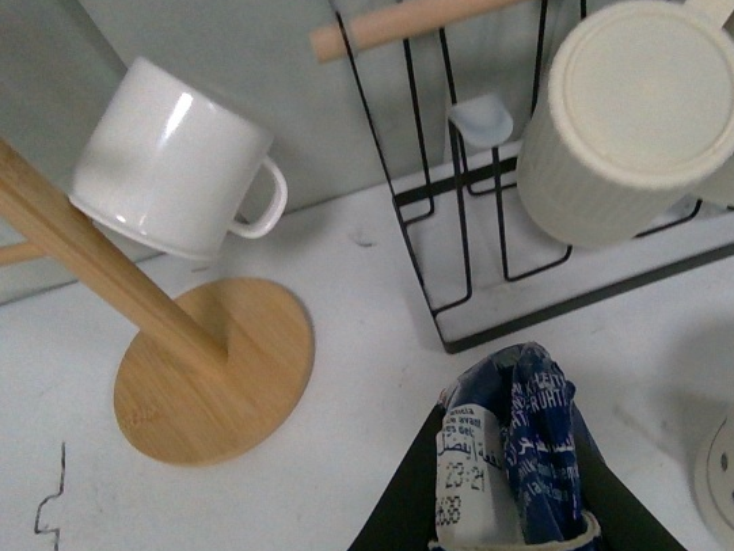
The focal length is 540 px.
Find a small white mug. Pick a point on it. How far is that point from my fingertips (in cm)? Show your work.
Where the fingertips would meet: pixel (481, 410), depth: about 10.2 cm
Small white mug: pixel (170, 159), depth: about 22.2 cm
Forward = object depth - fingertip depth = 22.2 - 10.2 = 12.0 cm
Right of the fingertips: about -11.8 cm
Down from the fingertips: about -7.8 cm
Straight-line distance = sqrt(forward^2 + right^2 + down^2) = sqrt(12.0^2 + (-11.8)^2 + (-7.8)^2) = 18.5 cm
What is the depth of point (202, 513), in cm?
29.7
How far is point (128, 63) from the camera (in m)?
0.26
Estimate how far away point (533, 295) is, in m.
0.34
